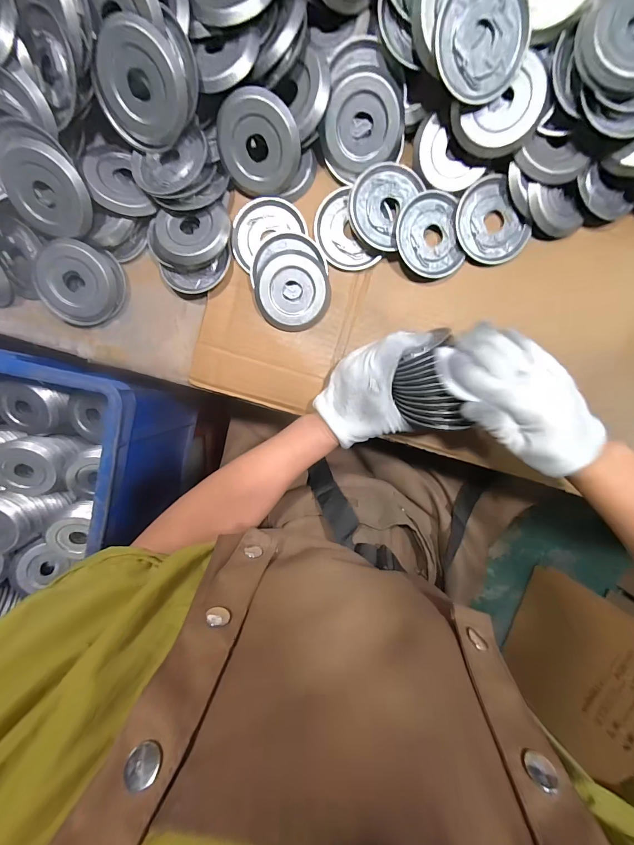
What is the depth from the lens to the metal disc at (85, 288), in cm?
38.0
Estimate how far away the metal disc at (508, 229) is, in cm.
36.0
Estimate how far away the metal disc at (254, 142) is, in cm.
33.8
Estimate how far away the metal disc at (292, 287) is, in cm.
37.9
